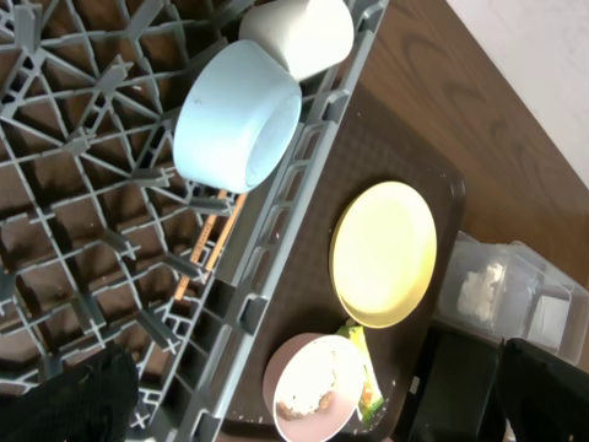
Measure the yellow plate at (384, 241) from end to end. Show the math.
True size ~ 18.2 cm
Endpoints: (383, 183), (383, 327)
Apparent size = 327 - 183 = 144 px
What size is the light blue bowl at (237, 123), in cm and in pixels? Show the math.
True size ~ 10.1 cm
Endpoints: (206, 183), (269, 57)
Apparent size = sqrt((269 - 206)**2 + (183 - 57)**2) = 141 px
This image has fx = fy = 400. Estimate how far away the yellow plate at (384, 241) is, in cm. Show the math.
Depth = focal length * true size / apparent size = 400 * 18.2 / 144 = 50.6 cm
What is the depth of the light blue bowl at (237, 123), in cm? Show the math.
Depth = focal length * true size / apparent size = 400 * 10.1 / 141 = 28.7 cm
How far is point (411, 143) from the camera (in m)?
0.533
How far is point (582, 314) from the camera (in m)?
0.700
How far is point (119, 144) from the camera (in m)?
0.326
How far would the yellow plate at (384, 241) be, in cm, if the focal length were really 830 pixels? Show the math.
Depth = focal length * true size / apparent size = 830 * 18.2 / 144 = 104.9 cm
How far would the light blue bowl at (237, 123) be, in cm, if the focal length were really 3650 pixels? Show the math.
Depth = focal length * true size / apparent size = 3650 * 10.1 / 141 = 261.5 cm
